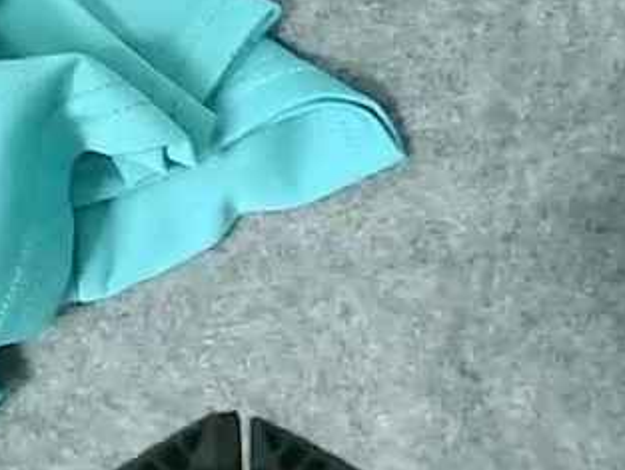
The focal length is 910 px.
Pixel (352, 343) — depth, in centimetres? Looks like 21.5cm.
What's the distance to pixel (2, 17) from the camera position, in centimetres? Estimated at 21.9cm.
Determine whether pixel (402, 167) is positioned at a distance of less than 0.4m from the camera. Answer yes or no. Yes
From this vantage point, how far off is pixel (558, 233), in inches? Roughly 8.1in.
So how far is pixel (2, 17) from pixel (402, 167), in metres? Estimated: 0.102m.
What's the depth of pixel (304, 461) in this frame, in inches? I'd say 4.8in.
